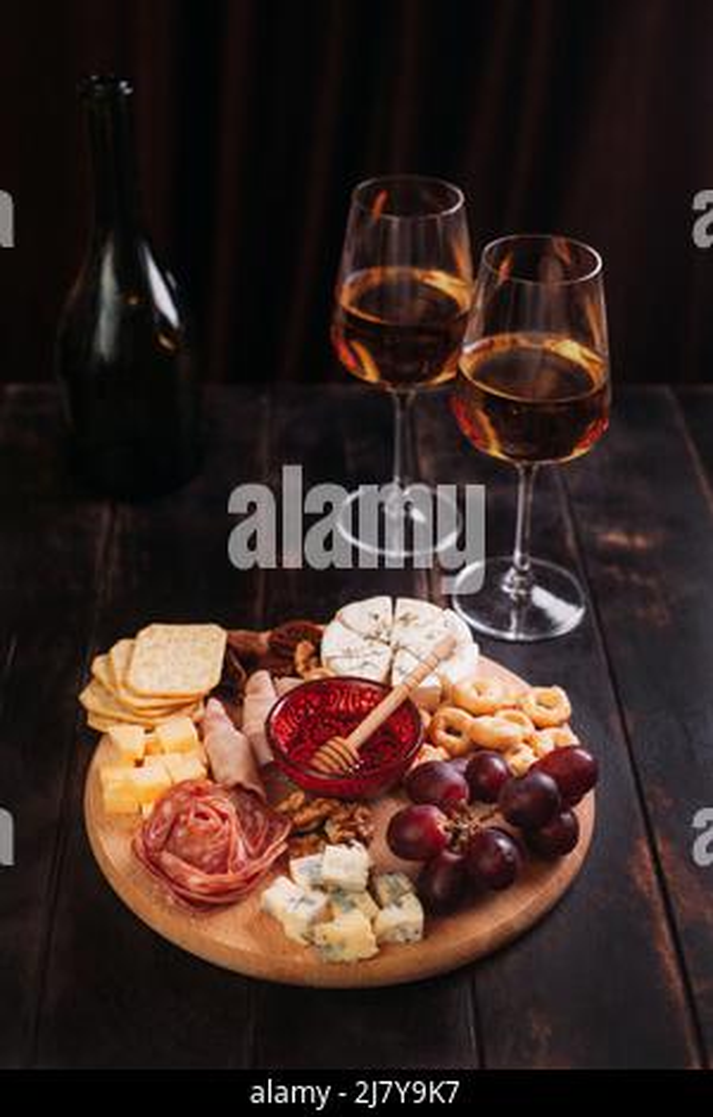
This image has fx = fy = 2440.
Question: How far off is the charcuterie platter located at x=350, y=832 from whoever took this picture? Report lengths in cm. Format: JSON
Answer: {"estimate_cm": 140.4}

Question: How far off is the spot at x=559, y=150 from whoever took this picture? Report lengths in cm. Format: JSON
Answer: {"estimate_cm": 203.3}

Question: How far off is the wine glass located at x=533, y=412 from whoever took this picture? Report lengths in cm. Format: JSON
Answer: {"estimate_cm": 149.9}

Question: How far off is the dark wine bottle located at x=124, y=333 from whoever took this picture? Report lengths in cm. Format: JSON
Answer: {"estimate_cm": 167.5}

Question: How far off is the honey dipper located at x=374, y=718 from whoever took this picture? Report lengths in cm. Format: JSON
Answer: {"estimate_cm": 145.2}

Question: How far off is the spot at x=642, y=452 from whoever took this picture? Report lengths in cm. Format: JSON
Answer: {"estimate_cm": 180.7}

